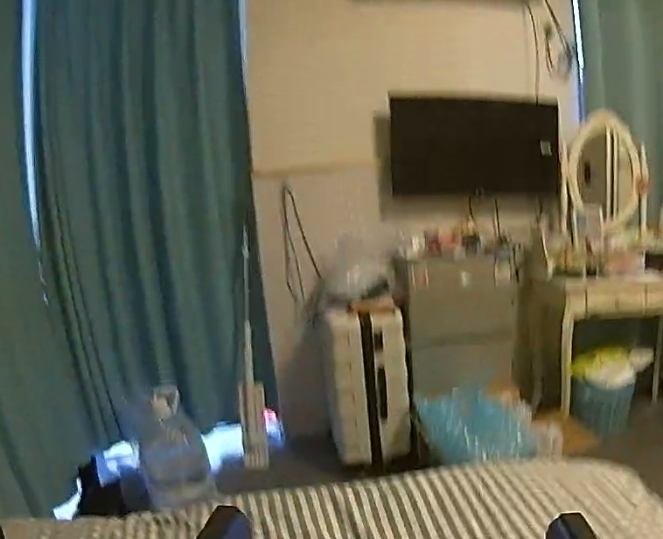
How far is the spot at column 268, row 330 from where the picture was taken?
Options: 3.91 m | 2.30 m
2.30 m
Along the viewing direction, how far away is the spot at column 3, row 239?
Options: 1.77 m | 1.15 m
1.77 m
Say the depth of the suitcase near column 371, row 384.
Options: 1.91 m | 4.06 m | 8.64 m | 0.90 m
1.91 m
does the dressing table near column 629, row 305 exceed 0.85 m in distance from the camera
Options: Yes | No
Yes
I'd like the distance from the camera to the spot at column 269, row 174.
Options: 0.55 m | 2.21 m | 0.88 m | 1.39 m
2.21 m
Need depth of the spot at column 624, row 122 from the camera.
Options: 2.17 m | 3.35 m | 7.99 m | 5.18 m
2.17 m
